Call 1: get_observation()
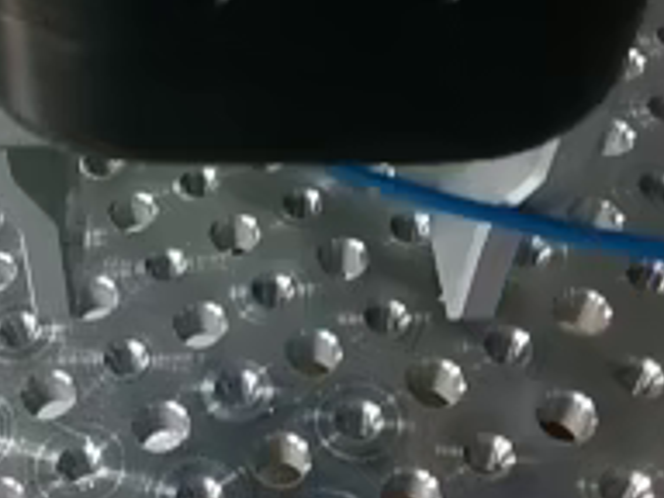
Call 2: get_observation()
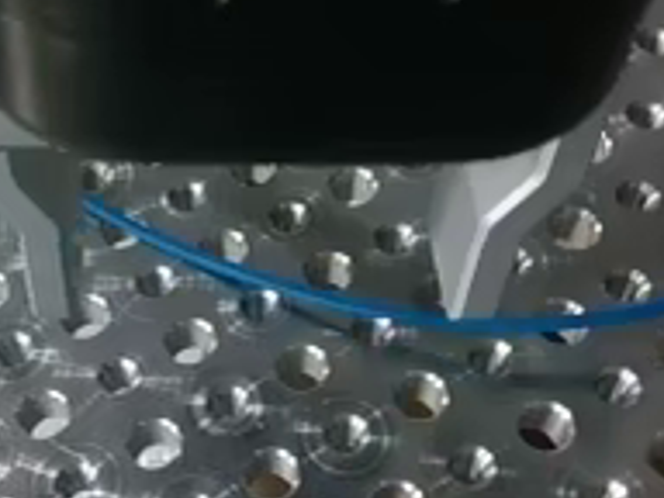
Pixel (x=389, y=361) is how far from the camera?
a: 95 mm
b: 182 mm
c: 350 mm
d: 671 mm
b
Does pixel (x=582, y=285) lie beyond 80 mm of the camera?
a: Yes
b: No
a
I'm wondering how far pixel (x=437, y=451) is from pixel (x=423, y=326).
23 mm
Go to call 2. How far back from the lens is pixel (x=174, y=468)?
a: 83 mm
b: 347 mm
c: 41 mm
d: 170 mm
d
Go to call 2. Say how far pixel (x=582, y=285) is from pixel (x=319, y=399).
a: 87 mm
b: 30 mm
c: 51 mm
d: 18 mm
c
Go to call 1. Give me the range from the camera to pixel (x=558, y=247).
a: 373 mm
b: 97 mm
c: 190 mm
c
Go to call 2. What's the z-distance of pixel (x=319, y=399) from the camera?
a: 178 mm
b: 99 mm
a
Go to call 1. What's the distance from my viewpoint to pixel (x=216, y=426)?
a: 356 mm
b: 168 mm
b
